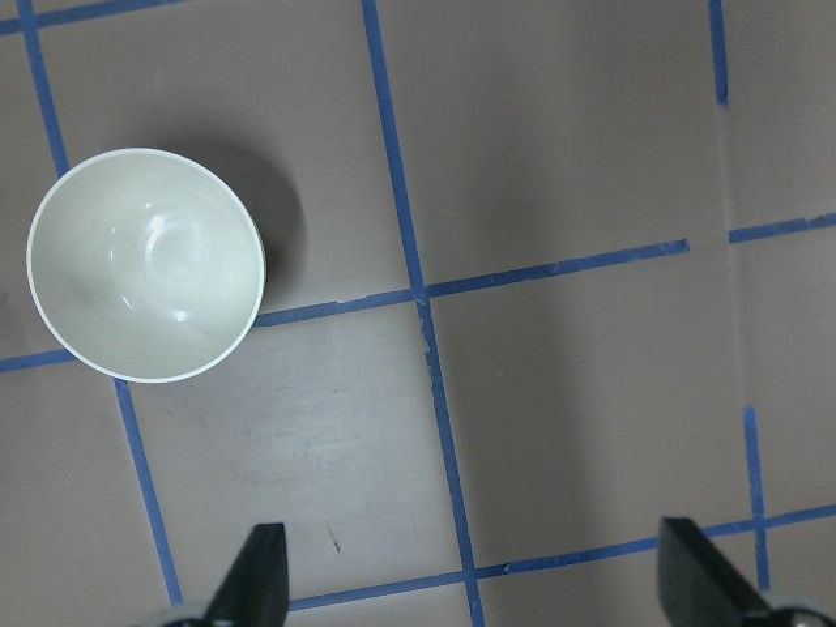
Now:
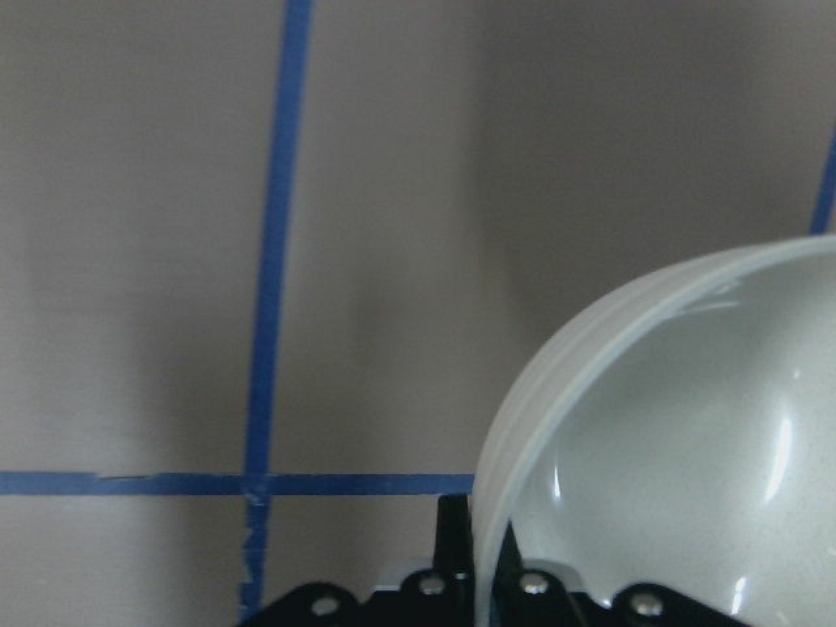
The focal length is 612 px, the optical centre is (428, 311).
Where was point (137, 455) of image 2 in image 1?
[352, 285]
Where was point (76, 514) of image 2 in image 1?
[328, 325]
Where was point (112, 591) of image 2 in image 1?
[356, 369]
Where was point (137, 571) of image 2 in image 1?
[366, 355]
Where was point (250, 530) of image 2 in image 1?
[422, 320]
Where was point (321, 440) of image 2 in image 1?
[450, 257]
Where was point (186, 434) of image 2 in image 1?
[375, 268]
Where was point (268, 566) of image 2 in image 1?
[438, 343]
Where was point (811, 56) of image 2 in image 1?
out of view
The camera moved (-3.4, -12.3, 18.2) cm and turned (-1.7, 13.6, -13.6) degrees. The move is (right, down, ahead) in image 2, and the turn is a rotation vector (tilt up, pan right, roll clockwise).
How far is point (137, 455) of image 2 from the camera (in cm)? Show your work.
Match in image 1: (352, 285)
Lens distortion: small
With the camera's turn undone = (352, 285) rotated by (1.7, -13.6, 13.6) degrees = (209, 229)
Shift in y = 229 - 455 = -226 px
Pixels from centre = 229 - 311 = -82 px
Depth = (focal length · move down - pixels from centre · move ahead) / shift = (612 · (-12.3) - (-82) · 18.2) / (-226) = (-7527.6 - (-1492.4)) / (-226) = -6035.2 / (-226) = 26.7 cm
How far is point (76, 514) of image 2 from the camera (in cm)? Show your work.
Match in image 1: (328, 325)
Lens distortion: small
With the camera's turn undone = (328, 325) rotated by (1.7, -13.6, 13.6) degrees = (173, 264)
Shift in y = 264 - 514 = -250 px
Pixels from centre = 264 - 311 = -47 px
Depth = (focal length · move down - pixels from centre · move ahead) / shift = (612 · (-12.3) - (-47) · 18.2) / (-250) = (-7527.6 - (-855.4)) / (-250) = -6672.2 / (-250) = 26.7 cm
